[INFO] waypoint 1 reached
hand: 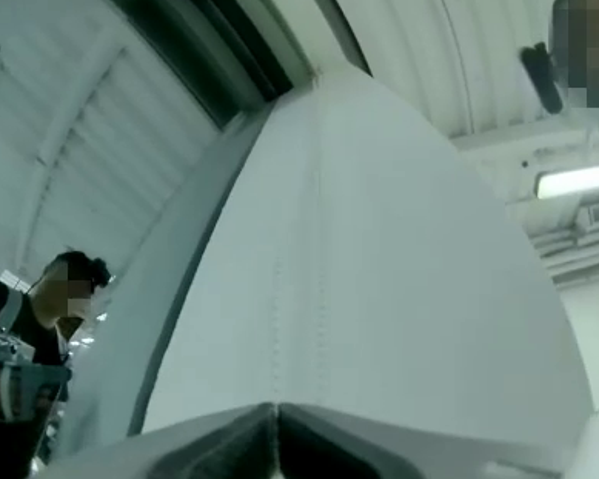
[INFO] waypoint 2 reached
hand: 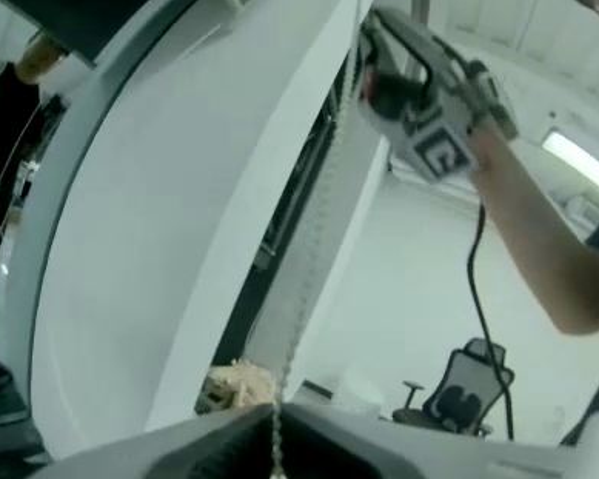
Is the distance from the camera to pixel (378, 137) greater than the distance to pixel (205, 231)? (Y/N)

Y

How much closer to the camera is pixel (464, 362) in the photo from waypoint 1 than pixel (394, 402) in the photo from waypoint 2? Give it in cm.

183.8 cm

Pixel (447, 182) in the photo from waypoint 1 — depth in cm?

21.2 cm

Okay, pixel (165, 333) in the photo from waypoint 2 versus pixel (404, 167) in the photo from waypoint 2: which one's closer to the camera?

Pixel (165, 333) in the photo from waypoint 2

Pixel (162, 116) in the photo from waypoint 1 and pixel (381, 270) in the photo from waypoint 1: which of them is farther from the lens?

Pixel (162, 116) in the photo from waypoint 1

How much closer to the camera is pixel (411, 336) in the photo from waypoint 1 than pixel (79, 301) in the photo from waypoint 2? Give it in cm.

8.4 cm

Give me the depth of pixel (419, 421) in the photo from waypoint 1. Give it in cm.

10.4 cm

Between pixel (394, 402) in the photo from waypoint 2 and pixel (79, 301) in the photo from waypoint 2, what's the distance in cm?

267.5 cm

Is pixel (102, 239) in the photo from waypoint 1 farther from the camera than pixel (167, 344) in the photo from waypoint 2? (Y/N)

Y

